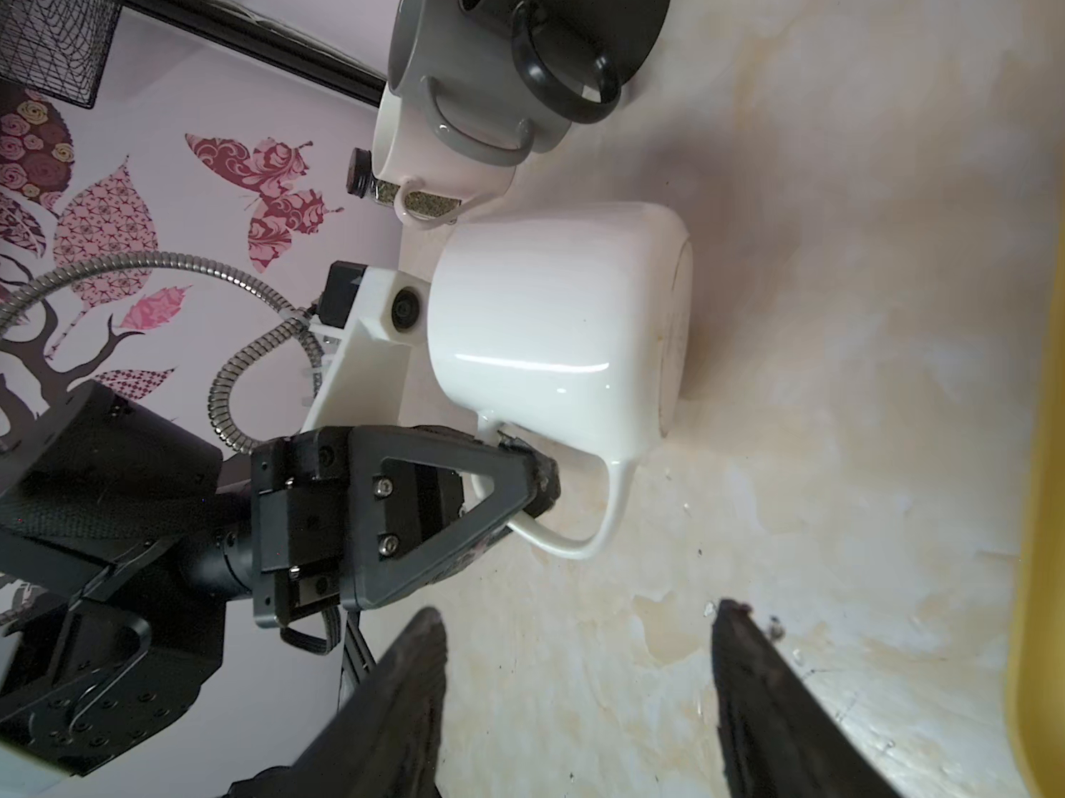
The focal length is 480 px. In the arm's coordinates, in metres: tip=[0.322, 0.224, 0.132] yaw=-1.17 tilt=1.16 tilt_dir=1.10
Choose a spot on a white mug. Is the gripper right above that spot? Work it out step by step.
White mug: at (559, 306)
Going straight down, the gripper lands at: (863, 582)
Error right in the picture ≈ -0.029 m
Error up in the picture ≈ 0.077 m
Picture right, in the arm's axes = (cos(yaw), sin(yaw)) = (cos(-1.17), sin(-1.17)) = (0.390, -0.921)
Picture up, in the arm's axes = (-sin(yaw), cos(yaw)) = (0.921, 0.390)
Move = error right × picture right + error up × picture up = -0.029 × (0.390, -0.921) + 0.077 × (0.921, 0.390) = (0.060, 0.057) m
Target = tip + move = (0.322, 0.224) + (0.060, 0.057) = (0.382, 0.281) m
Distance to move = √(0.060² + 0.057²) = 0.083 m
Lined up (within 0.02 m)? 0.083 ≥ 0.02, so no
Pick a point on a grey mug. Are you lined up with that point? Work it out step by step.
Grey mug: at (454, 76)
Going straight down, the gripper lands at: (863, 582)
Error right in the picture ≈ -0.146 m
Error up in the picture ≈ 0.262 m
Picture right, in the arm's axes = (cos(yaw), sin(yaw)) = (cos(-1.17), sin(-1.17)) = (0.390, -0.921)
Picture up, in the arm's axes = (-sin(yaw), cos(yaw)) = (0.921, 0.390)
Move = error right × picture right + error up × picture up = -0.146 × (0.390, -0.921) + 0.262 × (0.921, 0.390) = (0.184, 0.237) m
Target = tip + move = (0.322, 0.224) + (0.184, 0.237) = (0.506, 0.461) m
Distance to move = √(0.184² + 0.237²) = 0.300 m
Lined up (within 0.02 m)? 0.300 ≥ 0.02, so no
